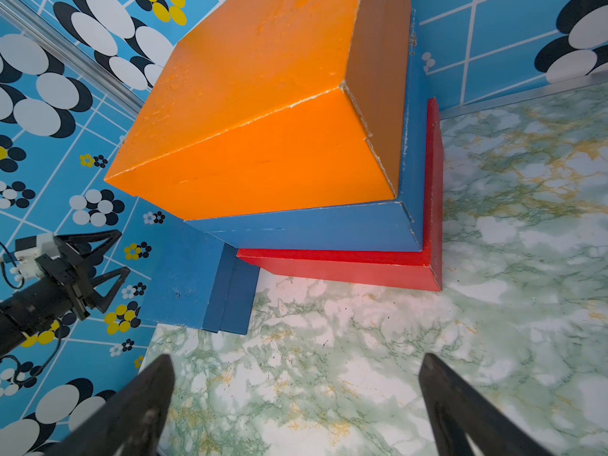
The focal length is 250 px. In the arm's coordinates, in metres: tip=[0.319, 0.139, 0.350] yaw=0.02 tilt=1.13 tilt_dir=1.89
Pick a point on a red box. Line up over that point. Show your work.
Red box: pixel (403, 269)
Where the gripper would land: (425, 395)
Gap right in the picture ≈ 0.020 m, after correcting for the viewing angle (in raw pixels, the point is left of the landing spot)
Gap up in the picture ≈ 0.123 m
Picture right, in the arm's axes = (cos(yaw), sin(yaw)) = (cos(0.02), sin(0.02)) = (1.000, 0.020)
Picture up, in the arm's axes = (-sin(yaw), cos(yaw)) = (-0.020, 1.000)
Move = gap right * picture right + gap up * picture up = 0.020 * (1.000, 0.020) + 0.123 * (-0.020, 1.000) = (0.018, 0.123) m
New position = tip + move = (0.319, 0.139) + (0.018, 0.123) = (0.337, 0.262) m
Distance to move = sqrt(0.018^2 + 0.123^2) = 0.124 m
Already lined up (within 0.02 m)? 0.124 >= 0.02, so no
